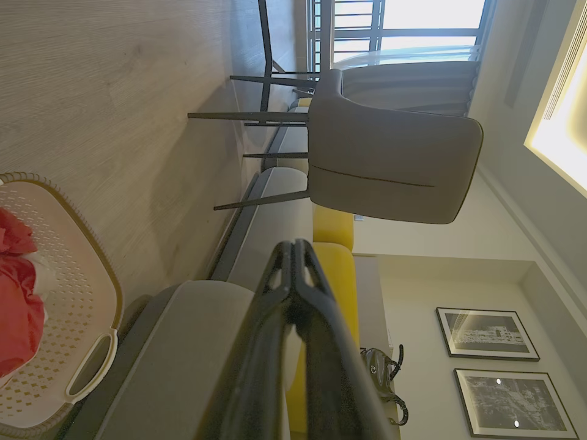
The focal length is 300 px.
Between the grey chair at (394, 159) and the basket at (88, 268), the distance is 85.1 cm.
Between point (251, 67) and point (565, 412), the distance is 303.4 cm.
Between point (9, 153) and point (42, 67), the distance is 16.7 cm.
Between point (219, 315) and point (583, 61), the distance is 314.0 cm.
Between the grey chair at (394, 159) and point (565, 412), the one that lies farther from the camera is point (565, 412).
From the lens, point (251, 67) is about 168.6 cm away.
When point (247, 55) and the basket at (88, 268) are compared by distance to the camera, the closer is the basket at (88, 268).
